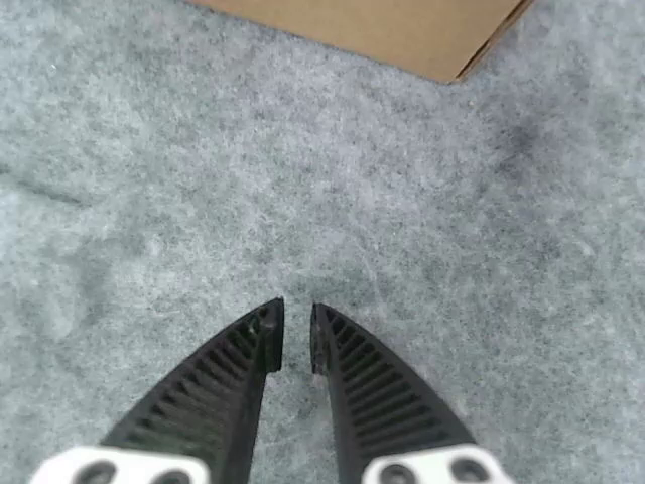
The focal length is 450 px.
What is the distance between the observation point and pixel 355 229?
0.557 feet

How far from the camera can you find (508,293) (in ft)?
0.551

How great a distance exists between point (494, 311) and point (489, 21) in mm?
97

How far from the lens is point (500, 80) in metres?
0.173

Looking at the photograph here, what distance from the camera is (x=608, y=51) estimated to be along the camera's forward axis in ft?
0.576

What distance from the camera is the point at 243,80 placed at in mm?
166

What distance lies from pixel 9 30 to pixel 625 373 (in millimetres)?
247

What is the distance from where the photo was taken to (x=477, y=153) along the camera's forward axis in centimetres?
17.2

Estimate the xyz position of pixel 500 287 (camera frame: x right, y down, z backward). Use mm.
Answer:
(62, 17, -169)

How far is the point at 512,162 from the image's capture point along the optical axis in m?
0.173

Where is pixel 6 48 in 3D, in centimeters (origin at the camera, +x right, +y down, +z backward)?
(-11.0, -6.6, -15.2)

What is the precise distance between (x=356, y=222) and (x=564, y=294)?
8.0 centimetres

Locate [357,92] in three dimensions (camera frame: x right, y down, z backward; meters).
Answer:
(0.009, -0.055, -0.166)

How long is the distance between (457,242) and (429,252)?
1.1cm

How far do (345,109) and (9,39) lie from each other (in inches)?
4.59

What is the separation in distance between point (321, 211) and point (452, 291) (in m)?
0.057

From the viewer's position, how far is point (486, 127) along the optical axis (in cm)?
17.2

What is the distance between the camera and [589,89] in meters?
0.175
